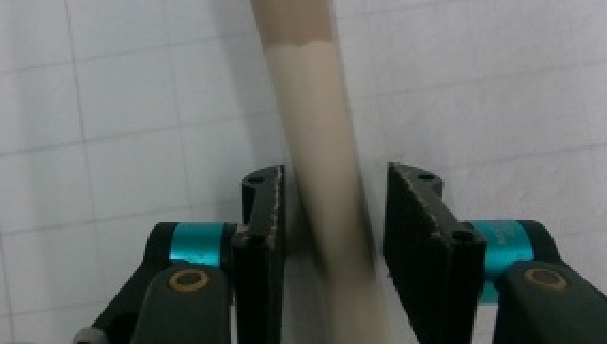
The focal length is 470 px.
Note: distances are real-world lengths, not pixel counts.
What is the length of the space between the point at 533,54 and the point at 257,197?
0.077 m

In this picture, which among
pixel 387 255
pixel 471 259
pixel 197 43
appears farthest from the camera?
pixel 197 43

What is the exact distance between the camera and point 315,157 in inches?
3.68

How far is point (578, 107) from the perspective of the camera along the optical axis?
4.39 inches

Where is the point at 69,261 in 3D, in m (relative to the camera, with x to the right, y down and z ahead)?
(-0.057, 0.022, 0.110)

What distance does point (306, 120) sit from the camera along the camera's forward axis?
0.094 m

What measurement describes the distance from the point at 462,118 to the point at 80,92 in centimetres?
9.3

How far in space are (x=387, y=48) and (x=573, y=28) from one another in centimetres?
4.4

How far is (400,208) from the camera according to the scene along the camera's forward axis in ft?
0.283

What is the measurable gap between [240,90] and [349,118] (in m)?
0.027

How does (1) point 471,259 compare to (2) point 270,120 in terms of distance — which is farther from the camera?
(2) point 270,120

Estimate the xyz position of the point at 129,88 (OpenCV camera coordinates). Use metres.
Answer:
(-0.043, -0.020, 0.112)

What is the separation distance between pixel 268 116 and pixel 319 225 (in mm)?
33

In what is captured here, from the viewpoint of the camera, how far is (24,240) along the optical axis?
110 millimetres

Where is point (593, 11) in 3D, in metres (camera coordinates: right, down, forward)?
(0.069, -0.038, 0.113)

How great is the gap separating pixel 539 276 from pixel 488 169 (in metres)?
0.049

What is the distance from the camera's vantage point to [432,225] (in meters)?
0.072

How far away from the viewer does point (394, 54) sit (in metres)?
0.113

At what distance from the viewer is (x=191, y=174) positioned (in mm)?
111

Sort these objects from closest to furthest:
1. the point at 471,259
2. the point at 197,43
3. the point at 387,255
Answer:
1. the point at 471,259
2. the point at 387,255
3. the point at 197,43

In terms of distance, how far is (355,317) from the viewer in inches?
3.63

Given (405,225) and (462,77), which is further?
(462,77)

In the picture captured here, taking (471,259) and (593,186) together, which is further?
(593,186)
